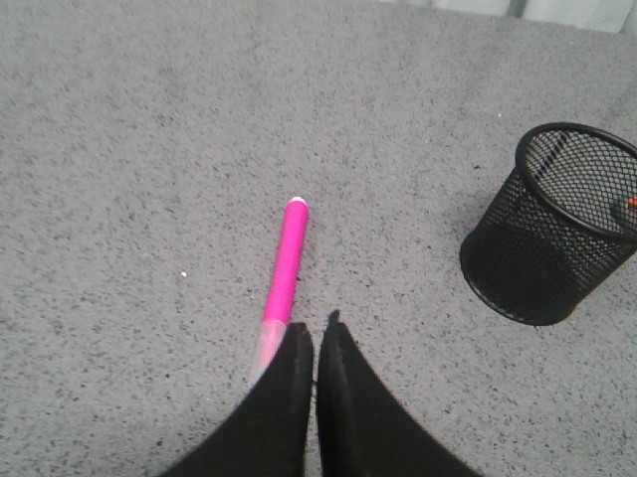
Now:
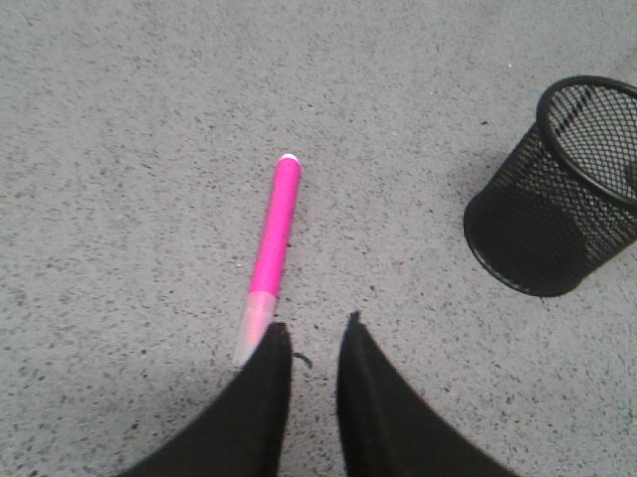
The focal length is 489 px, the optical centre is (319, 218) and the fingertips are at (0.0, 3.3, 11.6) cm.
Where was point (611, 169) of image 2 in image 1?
[592, 205]
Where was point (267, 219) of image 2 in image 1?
[278, 255]
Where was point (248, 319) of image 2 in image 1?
[262, 345]
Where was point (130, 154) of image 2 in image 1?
[155, 200]
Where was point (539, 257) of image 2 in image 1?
[531, 287]
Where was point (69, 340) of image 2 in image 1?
[100, 365]
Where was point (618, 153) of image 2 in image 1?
[597, 191]
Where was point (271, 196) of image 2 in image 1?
[281, 235]
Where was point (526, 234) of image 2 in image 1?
[516, 265]
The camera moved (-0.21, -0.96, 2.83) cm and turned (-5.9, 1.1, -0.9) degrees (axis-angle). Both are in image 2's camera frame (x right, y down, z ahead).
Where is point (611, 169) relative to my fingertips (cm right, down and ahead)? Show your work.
Same point in image 1: (592, 205)
Lens distortion: small
With the camera's turn undone = (592, 205) rotated by (5.9, -1.1, 0.9) degrees = (582, 159)
Parallax in x = 582 - 611 = -29 px
Pixels from centre = 582 - 319 = 263 px
Depth = (focal length * move right - pixels from centre * move ahead) / parallax = (489 * (-0.21) - 263 * 2.83) / (-29) = (-102.69 - 744.29) / (-29) = -846.98 / (-29) = 29.2 cm
Right of the camera: about 17.2 cm
Down from the camera: about -2.9 cm
Offset = (right, down, depth) - fingertips = (17.2, -2.9, 29.2) - (0.0, 3.3, 11.6) = (17.2, -6.2, 17.6) cm
Would the fingertips close on that exact spot? no
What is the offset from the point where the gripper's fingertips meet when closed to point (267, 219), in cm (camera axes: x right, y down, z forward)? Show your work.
Same point in image 1: (278, 255)
Lens distortion: small
With the camera's turn undone = (278, 255) rotated by (5.9, -1.1, 0.9) degrees = (268, 204)
Parallax in y = 204 - 219 = -15 px
Pixels from centre = 204 - 218 = -14 px
Depth = (focal length * move down - pixels from centre * move ahead) / parallax = (489 * (-0.96) - (-14) * 2.83) / (-15) = (-469.44 - (-39.62)) / (-15) = -429.82 / (-15) = 28.7 cm
Right of the camera = (x - centre x) * depth / focal length = (267 - 319) * 28.7 / 489 = -3.1 cm
Down from the camera = (y - centre y) * depth / focal length = (219 - 218) * 28.7 / 489 = 0.1 cm
Offset = (right, down, depth) - fingertips = (-3.1, 0.1, 28.7) - (0.0, 3.3, 11.6) = (-3.1, -3.2, 17.1) cm
Would the fingertips close on that exact spot? no
